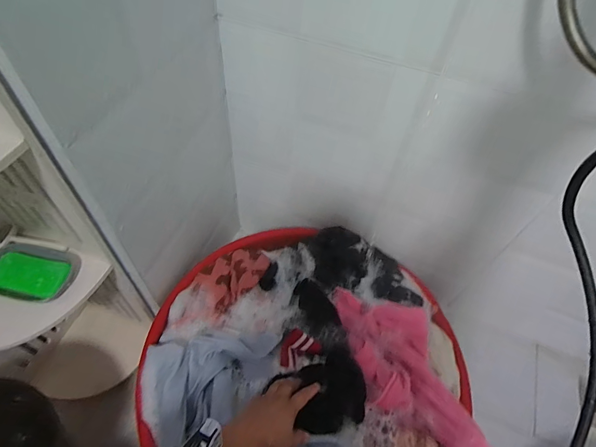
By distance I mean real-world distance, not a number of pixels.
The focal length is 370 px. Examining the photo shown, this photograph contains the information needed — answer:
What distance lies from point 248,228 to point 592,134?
2.439 ft

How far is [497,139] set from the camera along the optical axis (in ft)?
1.81

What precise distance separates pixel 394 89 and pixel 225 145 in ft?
1.21

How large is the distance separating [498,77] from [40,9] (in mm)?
517

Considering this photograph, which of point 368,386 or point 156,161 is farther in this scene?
point 368,386

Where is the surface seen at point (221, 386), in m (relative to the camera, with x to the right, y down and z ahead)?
(-0.129, 0.272, 0.614)

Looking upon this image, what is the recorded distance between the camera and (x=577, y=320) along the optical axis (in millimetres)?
870

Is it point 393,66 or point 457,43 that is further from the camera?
point 393,66

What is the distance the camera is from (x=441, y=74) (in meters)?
0.52

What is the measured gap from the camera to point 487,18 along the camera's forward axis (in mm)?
450

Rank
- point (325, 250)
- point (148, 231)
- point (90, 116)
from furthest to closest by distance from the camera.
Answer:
point (325, 250)
point (148, 231)
point (90, 116)

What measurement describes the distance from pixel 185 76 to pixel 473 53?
1.327 feet

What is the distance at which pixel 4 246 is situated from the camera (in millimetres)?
565

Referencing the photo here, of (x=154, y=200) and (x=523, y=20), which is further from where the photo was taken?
(x=154, y=200)

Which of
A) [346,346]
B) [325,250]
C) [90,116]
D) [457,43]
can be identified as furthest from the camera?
[325,250]

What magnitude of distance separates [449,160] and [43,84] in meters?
0.57

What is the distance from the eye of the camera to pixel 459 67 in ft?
1.65

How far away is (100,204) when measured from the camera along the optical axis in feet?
1.58

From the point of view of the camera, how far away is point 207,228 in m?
0.83

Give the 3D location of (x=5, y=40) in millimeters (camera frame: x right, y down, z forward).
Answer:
(-245, -153, 301)

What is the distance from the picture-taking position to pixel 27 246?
22.94 inches

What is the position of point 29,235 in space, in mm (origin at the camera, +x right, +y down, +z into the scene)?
(-437, 19, 588)

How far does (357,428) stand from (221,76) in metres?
0.64
